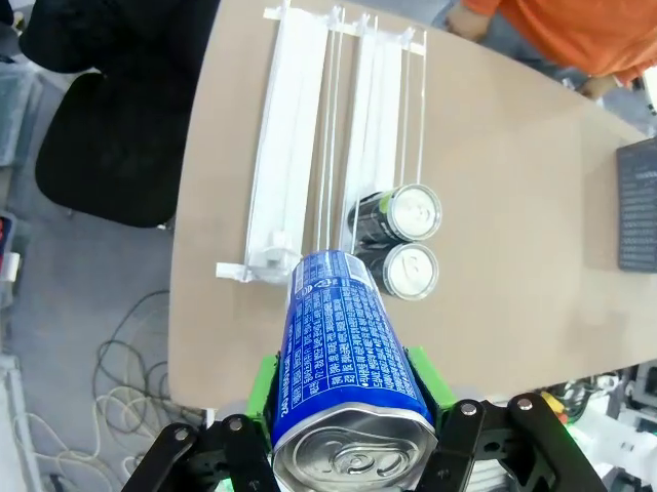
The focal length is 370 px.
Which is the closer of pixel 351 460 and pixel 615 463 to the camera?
pixel 351 460

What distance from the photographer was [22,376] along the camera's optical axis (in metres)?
1.07

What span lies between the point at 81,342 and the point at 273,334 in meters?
1.13

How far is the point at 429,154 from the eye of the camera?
1.686ft

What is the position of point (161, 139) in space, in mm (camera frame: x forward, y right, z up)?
(867, -430, 289)

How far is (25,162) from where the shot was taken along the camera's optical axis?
109.4 centimetres

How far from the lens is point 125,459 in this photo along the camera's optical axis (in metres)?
1.18

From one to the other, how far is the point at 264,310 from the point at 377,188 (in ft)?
0.71

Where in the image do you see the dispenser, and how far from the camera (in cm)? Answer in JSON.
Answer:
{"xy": [293, 123], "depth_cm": 46.0}

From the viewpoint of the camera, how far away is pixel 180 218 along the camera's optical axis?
0.43 meters

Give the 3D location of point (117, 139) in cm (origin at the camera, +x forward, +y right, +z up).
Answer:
(83.8, -55.1, 29.3)

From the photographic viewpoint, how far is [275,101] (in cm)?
45.3

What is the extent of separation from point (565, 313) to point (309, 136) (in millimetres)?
547

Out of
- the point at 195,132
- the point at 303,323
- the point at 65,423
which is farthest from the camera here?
the point at 65,423

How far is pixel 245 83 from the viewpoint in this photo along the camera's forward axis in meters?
0.45

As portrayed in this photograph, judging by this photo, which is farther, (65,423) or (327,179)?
(65,423)

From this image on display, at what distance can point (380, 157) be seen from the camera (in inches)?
19.31

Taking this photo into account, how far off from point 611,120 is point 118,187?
1.21 m

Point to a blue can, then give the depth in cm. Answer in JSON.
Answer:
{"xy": [344, 332], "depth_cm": 12.0}
